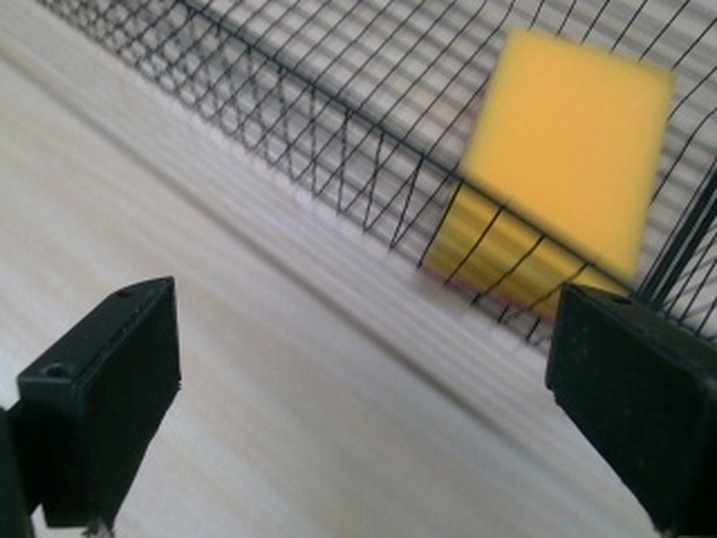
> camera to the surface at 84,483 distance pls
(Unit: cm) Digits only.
6.1
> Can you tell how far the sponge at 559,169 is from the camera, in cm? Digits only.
18.0
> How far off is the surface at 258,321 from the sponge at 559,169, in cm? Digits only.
12.6
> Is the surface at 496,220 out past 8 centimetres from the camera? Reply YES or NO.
YES
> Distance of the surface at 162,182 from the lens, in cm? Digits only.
21.3
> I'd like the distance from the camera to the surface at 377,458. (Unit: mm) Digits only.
181
